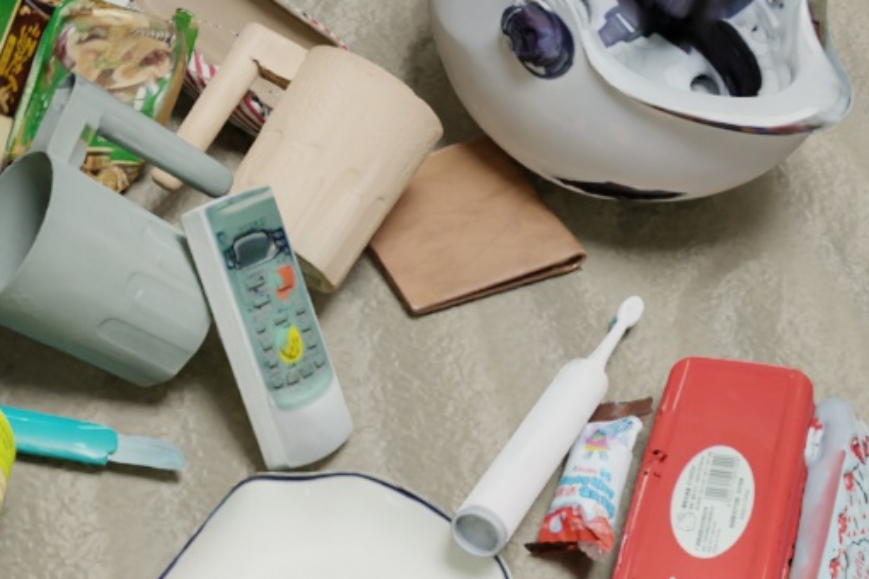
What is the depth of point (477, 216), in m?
0.872
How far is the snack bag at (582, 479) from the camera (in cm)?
77.1
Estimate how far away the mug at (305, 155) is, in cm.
82.7
